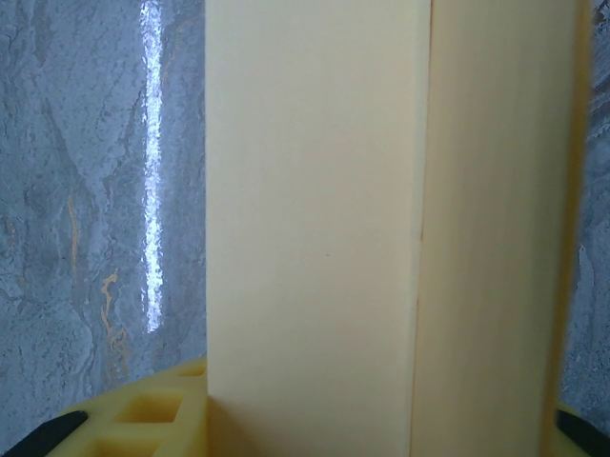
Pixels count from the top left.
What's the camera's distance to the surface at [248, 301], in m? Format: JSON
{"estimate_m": 0.06}

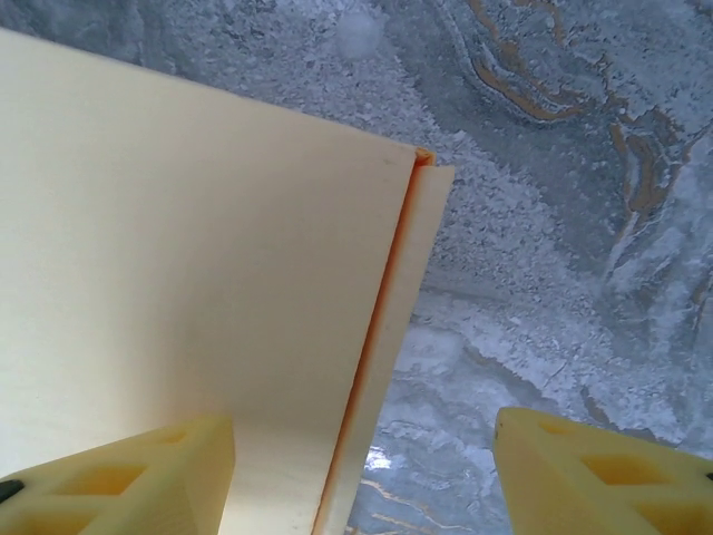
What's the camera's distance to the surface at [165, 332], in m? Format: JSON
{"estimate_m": 0.09}

